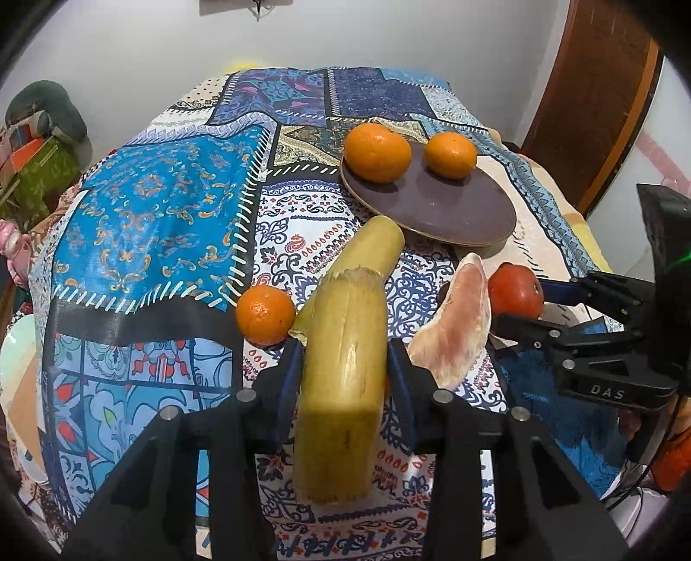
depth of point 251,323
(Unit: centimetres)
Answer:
14.2 centimeters.
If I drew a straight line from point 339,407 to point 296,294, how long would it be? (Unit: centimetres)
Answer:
10.1 centimeters.
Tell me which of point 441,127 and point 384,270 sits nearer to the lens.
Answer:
Point 384,270.
